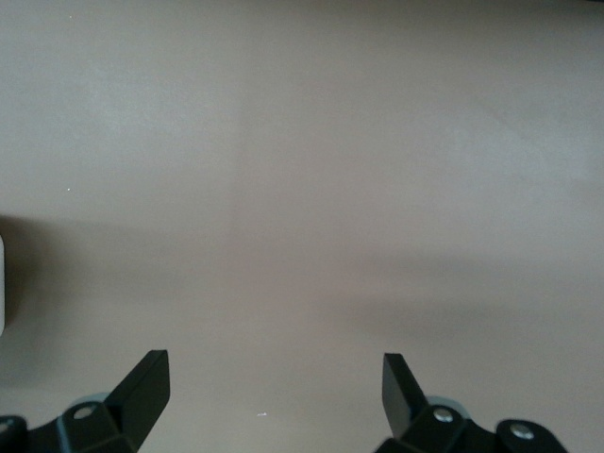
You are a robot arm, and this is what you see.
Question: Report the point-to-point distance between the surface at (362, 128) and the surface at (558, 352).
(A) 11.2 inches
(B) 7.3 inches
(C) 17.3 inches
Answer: C

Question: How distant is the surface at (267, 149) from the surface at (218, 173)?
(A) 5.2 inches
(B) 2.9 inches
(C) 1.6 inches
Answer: B

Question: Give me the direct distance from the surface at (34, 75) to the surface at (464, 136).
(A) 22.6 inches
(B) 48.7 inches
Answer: A

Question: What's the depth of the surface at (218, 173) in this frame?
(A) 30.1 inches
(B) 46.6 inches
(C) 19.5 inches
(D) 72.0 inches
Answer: C

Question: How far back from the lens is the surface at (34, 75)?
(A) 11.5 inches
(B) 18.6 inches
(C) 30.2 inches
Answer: B

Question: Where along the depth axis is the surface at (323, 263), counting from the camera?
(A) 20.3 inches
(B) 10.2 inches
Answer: A

